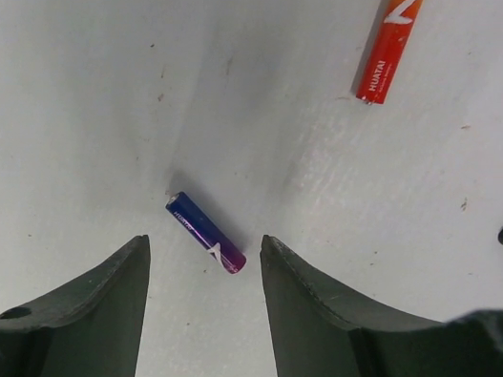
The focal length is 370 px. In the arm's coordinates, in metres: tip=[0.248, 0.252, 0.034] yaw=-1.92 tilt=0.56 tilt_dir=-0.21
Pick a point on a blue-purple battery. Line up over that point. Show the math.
Blue-purple battery: at (205, 233)
Spot straight below the gripper: (206, 234)
Gap right in the image ≈ 0.000 m
Gap up in the image ≈ 0.001 m
Image right, in the arm's axes = (cos(yaw), sin(yaw)) = (cos(-1.92), sin(-1.92)) = (-0.342, -0.940)
Image up, in the arm's axes = (-sin(yaw), cos(yaw)) = (0.940, -0.342)
Move = gap right * image right + gap up * image up = 0.000 * (-0.342, -0.940) + 0.001 * (0.940, -0.342) = (0.001, 0.000) m
New position = tip + move = (0.248, 0.252) + (0.001, 0.000) = (0.249, 0.252) m
Distance to move = sqrt(0.001^2 + 0.000^2) = 0.001 m
Lined up before the move (within 0.02 m)? 0.001 < 0.02, so yes
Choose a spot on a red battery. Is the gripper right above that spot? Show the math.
Red battery: at (391, 35)
Spot straight below the gripper: (206, 234)
Gap right in the image ≈ 0.064 m
Gap up in the image ≈ 0.076 m
Image right, in the arm's axes = (cos(yaw), sin(yaw)) = (cos(-1.92), sin(-1.92)) = (-0.342, -0.940)
Image up, in the arm's axes = (-sin(yaw), cos(yaw)) = (0.940, -0.342)
Move = gap right * image right + gap up * image up = 0.064 * (-0.342, -0.940) + 0.076 * (0.940, -0.342) = (0.050, -0.086) m
New position = tip + move = (0.248, 0.252) + (0.050, -0.086) = (0.298, 0.166) m
Distance to move = sqrt(0.050^2 + (-0.086)^2) = 0.099 m
Lined up (within 0.02 m)? 0.099 >= 0.02, so no
